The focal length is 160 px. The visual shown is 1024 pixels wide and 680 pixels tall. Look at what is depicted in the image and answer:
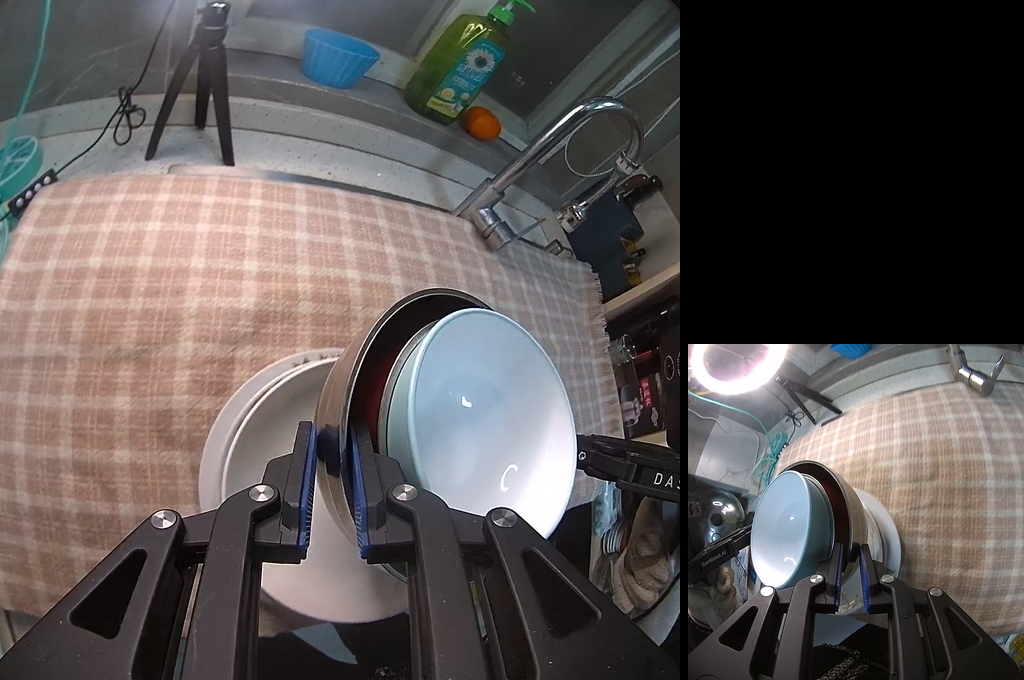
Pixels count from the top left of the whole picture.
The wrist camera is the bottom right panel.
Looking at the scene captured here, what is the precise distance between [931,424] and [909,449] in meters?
0.063

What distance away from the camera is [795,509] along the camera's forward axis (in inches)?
5.66

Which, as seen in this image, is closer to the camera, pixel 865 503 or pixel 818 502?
pixel 818 502

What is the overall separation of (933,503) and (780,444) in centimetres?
57.9

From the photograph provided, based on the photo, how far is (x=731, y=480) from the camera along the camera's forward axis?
0.515 m

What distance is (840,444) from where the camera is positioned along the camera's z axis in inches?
12.51

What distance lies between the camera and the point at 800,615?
5.1 centimetres

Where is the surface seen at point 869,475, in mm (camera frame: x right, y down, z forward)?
(23, -61, 263)

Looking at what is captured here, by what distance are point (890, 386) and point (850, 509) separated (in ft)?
1.261

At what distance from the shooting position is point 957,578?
0.537 feet

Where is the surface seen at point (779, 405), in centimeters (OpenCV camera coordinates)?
(-28.7, -40.3, 45.4)

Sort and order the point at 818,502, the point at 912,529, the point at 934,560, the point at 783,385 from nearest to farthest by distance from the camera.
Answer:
the point at 818,502 < the point at 934,560 < the point at 912,529 < the point at 783,385

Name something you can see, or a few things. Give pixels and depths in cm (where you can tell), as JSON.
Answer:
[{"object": "ring light", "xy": [736, 364]}, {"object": "steel bowl", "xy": [858, 512], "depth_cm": 12.8}, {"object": "pale blue bowl", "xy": [793, 530], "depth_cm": 14.7}, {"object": "floral white plate", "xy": [887, 540], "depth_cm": 20.0}]

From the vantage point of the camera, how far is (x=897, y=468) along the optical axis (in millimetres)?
236

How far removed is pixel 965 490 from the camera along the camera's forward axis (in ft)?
0.574

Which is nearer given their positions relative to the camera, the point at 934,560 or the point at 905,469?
the point at 934,560

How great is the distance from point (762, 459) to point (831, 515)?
0.572 meters

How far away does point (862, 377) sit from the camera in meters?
0.331
